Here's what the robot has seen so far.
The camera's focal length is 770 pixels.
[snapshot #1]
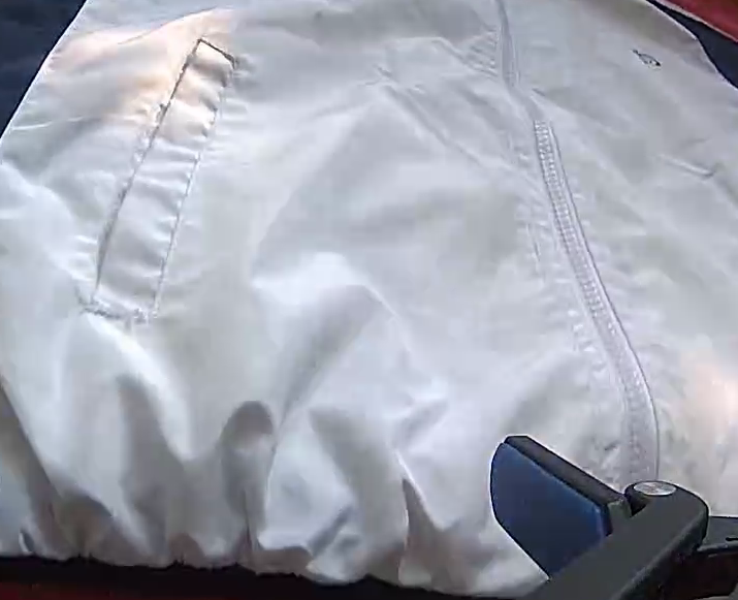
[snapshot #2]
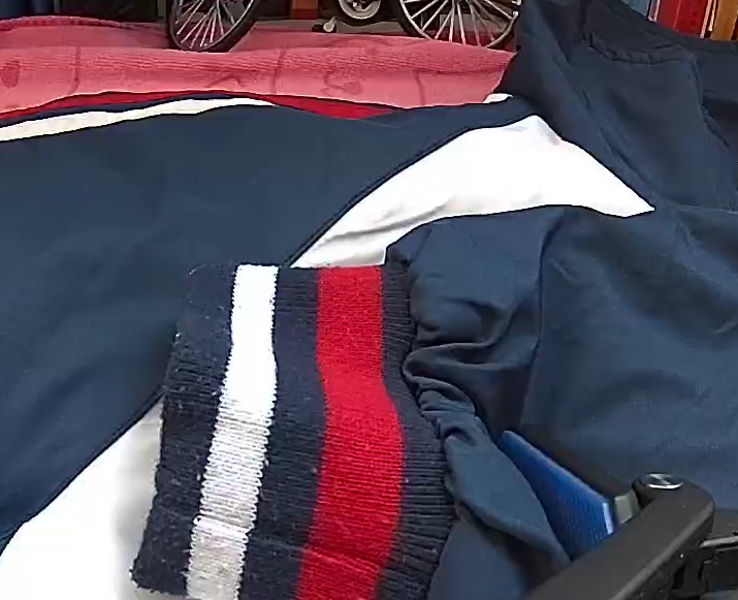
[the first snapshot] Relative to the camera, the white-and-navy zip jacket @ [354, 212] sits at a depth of 9 inches.
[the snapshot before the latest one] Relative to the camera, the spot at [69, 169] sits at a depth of 8 inches.
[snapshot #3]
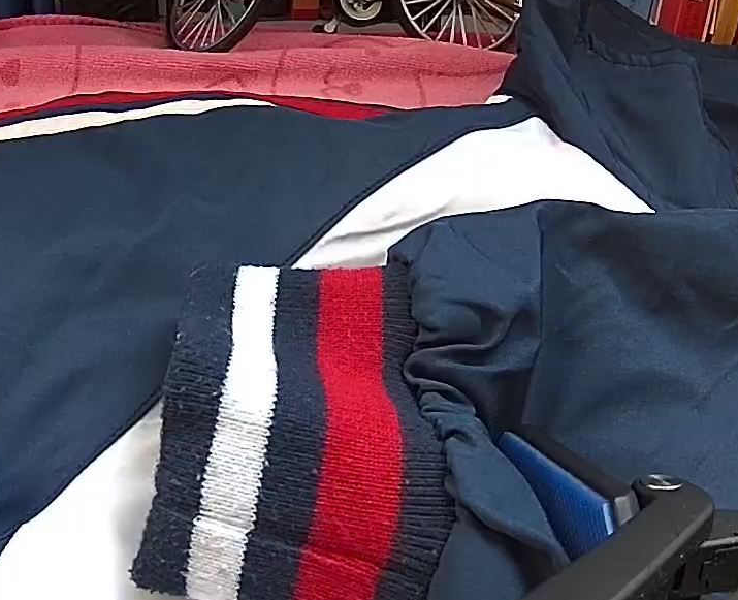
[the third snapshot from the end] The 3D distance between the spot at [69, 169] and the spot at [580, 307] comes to 6 inches.
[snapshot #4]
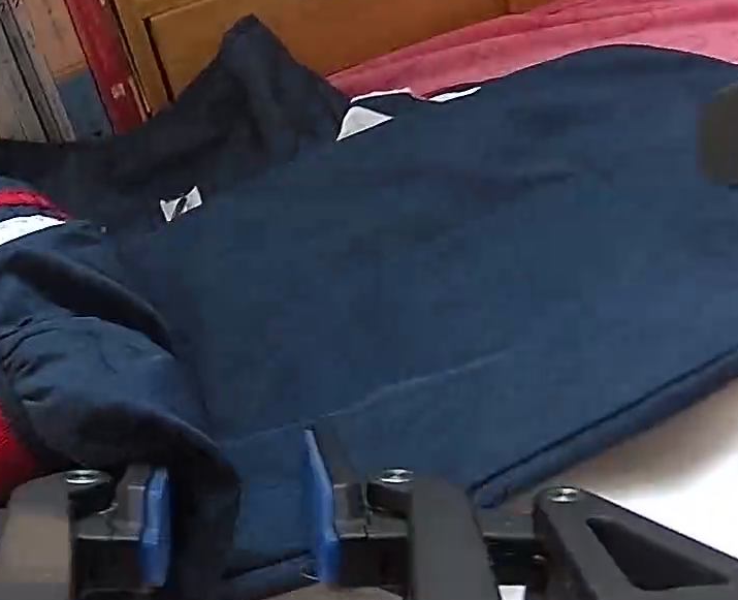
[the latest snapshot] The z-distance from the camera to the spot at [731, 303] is 7 inches.
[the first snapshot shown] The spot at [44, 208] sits 7 inches from the camera.
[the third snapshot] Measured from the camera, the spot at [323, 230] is 7 inches away.
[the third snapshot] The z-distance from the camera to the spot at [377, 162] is 8 inches.
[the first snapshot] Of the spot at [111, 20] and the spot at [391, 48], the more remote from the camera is the spot at [391, 48].
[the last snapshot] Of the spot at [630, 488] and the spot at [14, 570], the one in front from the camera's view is the spot at [14, 570].
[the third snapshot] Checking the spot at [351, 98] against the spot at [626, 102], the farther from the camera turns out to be the spot at [351, 98].
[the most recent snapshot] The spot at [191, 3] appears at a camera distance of 16 inches.
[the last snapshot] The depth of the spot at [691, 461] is 6 inches.
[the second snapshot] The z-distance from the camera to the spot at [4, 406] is 5 inches.
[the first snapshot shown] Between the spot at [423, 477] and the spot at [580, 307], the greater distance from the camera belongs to the spot at [580, 307].
